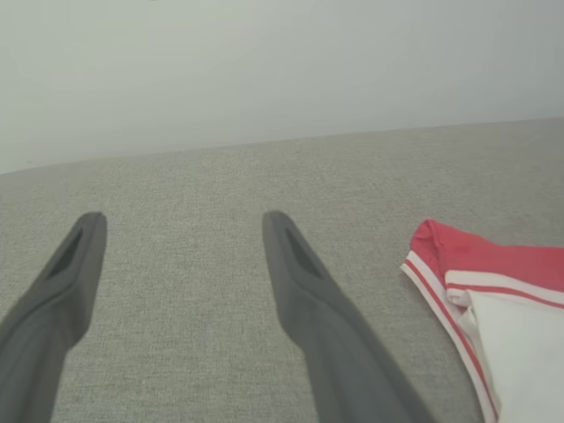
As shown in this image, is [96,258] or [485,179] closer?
[96,258]

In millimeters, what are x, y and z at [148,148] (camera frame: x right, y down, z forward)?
(-225, -108, 643)

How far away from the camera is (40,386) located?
61 mm

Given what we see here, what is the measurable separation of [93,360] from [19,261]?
136 mm

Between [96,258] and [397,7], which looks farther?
[397,7]

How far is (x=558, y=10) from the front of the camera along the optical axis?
0.60 metres

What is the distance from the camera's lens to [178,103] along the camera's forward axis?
606mm

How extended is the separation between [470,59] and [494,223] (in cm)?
40.3

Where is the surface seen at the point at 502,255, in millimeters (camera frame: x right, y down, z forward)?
(129, 26, 266)

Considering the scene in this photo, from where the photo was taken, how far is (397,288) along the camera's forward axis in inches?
10.59

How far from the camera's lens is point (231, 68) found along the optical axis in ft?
1.93

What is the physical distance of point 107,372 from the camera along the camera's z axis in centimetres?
21.5

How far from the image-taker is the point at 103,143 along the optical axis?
0.63m

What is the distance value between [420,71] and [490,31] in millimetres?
104

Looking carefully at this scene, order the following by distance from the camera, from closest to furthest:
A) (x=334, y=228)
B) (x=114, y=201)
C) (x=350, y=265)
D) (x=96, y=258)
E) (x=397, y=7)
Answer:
(x=96, y=258) → (x=350, y=265) → (x=334, y=228) → (x=114, y=201) → (x=397, y=7)

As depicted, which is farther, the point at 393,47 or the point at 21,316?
the point at 393,47

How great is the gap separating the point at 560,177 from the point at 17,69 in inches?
27.14

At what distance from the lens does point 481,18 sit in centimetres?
59.7

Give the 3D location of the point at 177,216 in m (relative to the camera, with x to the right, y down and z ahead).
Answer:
(-0.091, 0.005, 0.339)

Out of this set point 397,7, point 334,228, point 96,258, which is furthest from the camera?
point 397,7

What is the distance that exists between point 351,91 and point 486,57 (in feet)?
0.64

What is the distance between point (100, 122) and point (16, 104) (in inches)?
5.60

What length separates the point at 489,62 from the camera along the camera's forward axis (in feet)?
2.08
